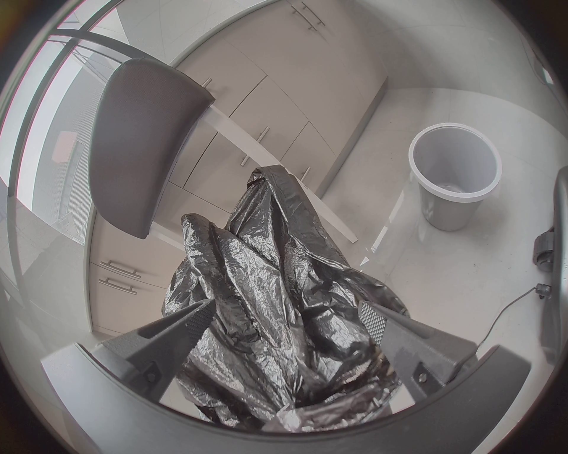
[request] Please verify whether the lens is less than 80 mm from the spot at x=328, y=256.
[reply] No.
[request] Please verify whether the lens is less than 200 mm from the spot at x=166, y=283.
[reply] No.
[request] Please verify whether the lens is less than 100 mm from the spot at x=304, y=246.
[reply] No.
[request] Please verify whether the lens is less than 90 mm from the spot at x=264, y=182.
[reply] No.
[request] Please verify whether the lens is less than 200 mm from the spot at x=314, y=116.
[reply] No.
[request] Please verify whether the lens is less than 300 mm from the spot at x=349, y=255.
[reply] No.
